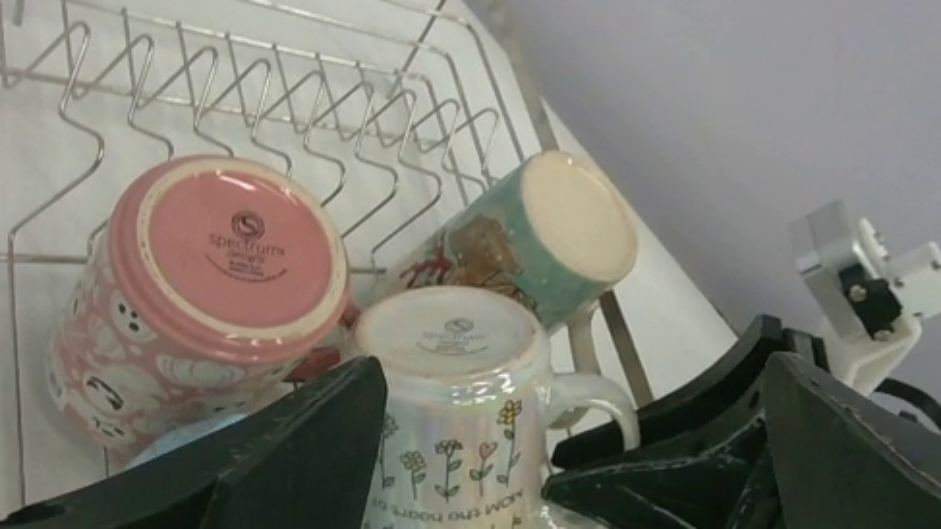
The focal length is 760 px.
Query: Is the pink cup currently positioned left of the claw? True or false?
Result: true
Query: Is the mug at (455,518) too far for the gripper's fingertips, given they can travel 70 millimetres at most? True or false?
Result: true
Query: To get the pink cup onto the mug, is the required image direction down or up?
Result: down
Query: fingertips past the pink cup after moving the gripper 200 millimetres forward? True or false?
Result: true
